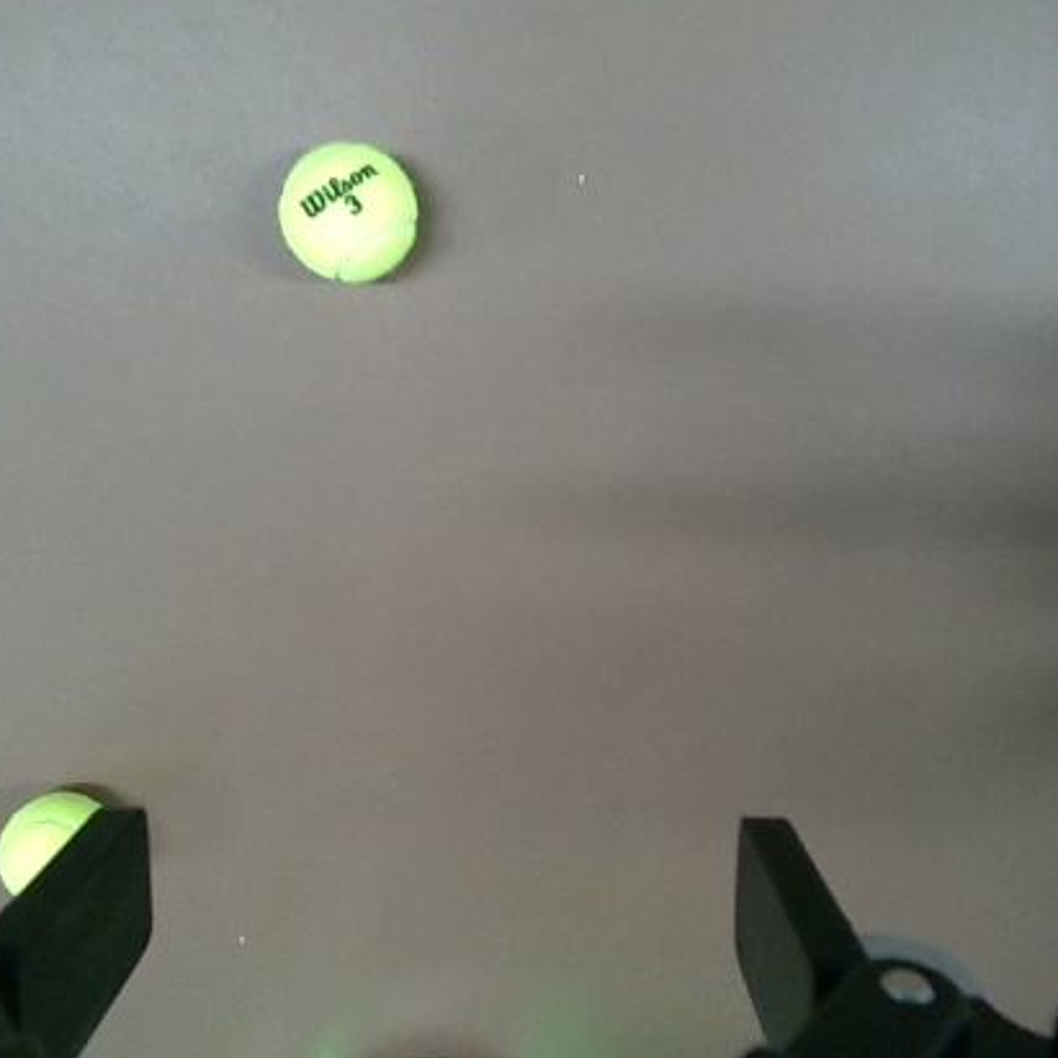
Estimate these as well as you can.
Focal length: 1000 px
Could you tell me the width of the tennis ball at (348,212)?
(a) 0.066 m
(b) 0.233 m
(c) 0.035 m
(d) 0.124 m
a
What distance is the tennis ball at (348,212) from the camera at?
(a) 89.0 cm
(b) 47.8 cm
b
